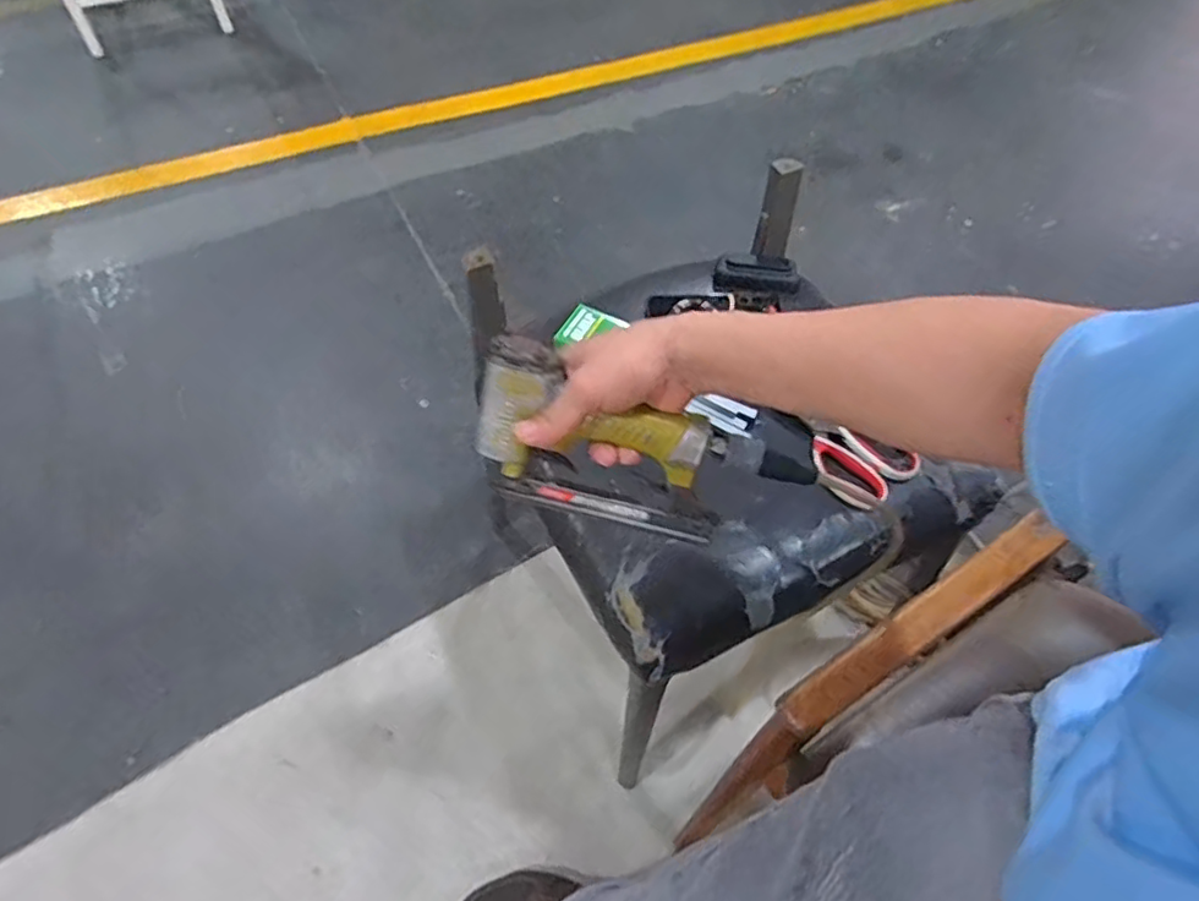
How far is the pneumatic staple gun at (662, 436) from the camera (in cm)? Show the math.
Opposite edges: (479, 400), (704, 455)
True span: about 17.8 cm
Span in the image = sqrt((704 - 479)^2 + (455 - 400)^2) = 232 px
Focal length: about 710 px
Depth = focal length * true span / span in the image = 710 * 17.8 / 232 = 54.5 cm
